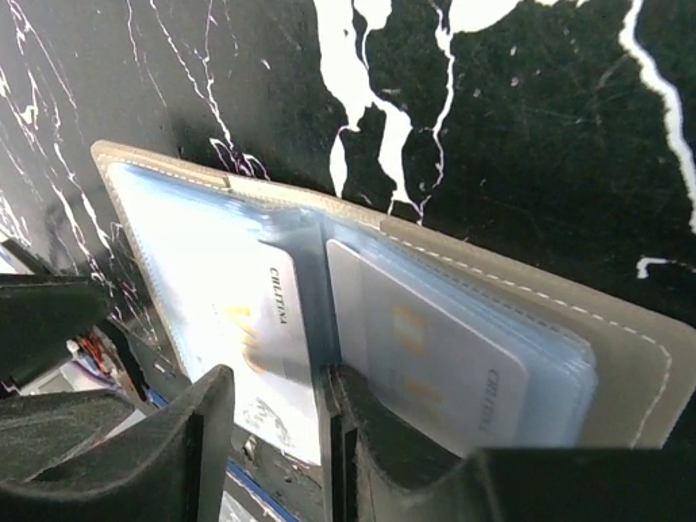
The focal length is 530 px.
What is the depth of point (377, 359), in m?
0.120
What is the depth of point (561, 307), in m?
0.088
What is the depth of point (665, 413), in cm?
8.5
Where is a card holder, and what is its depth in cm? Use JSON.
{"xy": [603, 371], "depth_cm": 8.8}
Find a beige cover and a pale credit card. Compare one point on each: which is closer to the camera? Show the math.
Beige cover: at (650, 357), depth: about 8.2 cm
Pale credit card: at (449, 380), depth: about 10.3 cm
Comparison: 8.2 < 10.3
Answer: beige cover
